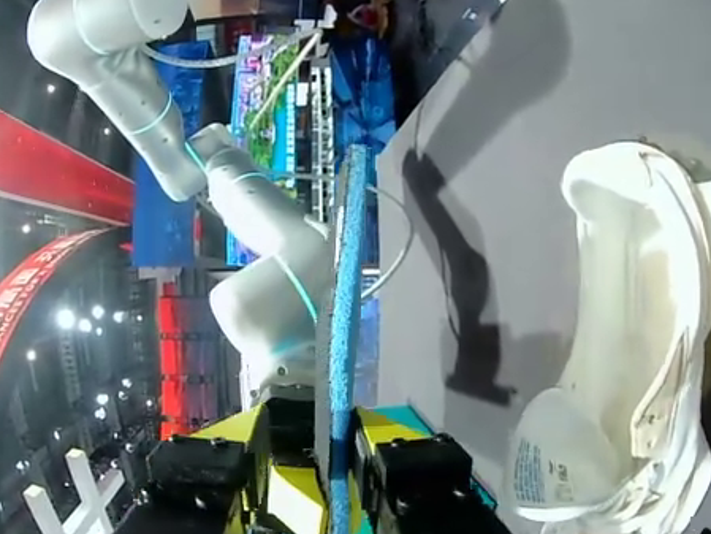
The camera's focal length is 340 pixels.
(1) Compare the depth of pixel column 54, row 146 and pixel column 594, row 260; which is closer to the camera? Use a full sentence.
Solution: When pixel column 54, row 146 and pixel column 594, row 260 are compared by distance to the camera, the closer is pixel column 594, row 260.
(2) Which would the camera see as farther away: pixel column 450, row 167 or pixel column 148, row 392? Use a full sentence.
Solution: Looking at pixel column 450, row 167 and pixel column 148, row 392, the one further back is pixel column 148, row 392.
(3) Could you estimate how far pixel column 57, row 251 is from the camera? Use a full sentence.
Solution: From where the picture was taken, pixel column 57, row 251 is about 11.0 feet away.
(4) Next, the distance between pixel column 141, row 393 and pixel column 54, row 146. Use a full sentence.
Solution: The segment joining pixel column 141, row 393 and pixel column 54, row 146 has a length of 14.9 feet.
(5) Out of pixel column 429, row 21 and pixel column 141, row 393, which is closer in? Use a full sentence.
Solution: Checking pixel column 429, row 21 against pixel column 141, row 393, the one with less depth is pixel column 429, row 21.
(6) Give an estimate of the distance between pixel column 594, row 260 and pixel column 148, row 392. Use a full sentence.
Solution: distance from pixel column 594, row 260 to pixel column 148, row 392 is roughly 21.8 feet
